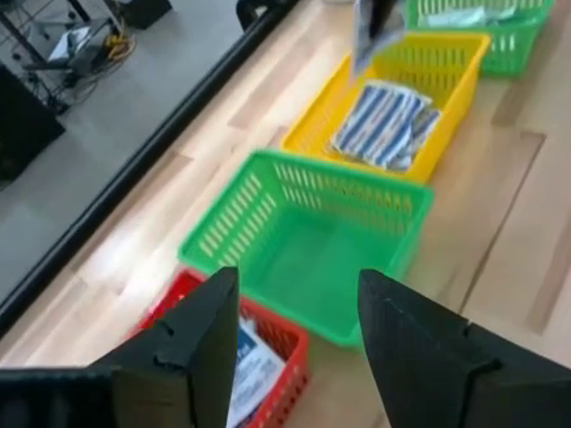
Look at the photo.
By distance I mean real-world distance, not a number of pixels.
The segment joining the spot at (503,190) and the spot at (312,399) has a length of 0.200 m.
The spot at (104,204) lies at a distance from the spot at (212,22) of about 2.633 m.
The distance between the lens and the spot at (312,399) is 0.273 m.
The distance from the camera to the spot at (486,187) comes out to 0.321 m.
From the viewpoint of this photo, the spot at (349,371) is 0.276 m away.
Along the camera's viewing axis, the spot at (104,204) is 0.456 m out.
